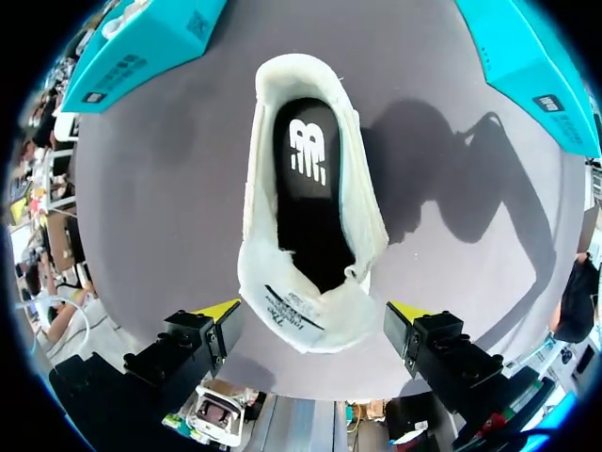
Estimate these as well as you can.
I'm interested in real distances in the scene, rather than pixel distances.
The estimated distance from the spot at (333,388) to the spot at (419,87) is 515 mm.
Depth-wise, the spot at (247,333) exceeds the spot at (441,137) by 100 mm.
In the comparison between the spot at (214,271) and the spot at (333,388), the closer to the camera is the spot at (214,271).
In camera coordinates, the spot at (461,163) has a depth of 182 mm.
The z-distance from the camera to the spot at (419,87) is 162 mm.
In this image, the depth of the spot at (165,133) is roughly 198 mm.
